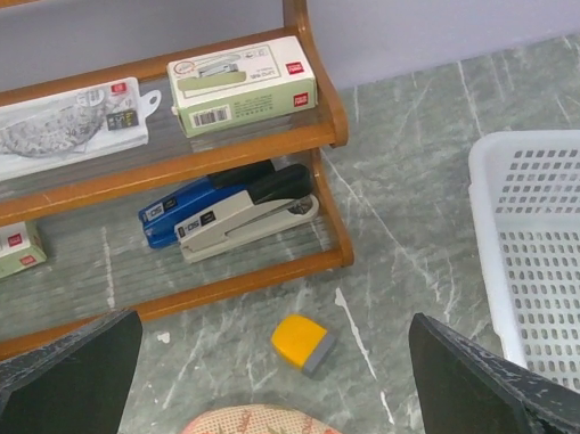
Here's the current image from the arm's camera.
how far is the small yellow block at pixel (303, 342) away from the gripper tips Around 30.9 centimeters to the small yellow block at pixel (303, 342).
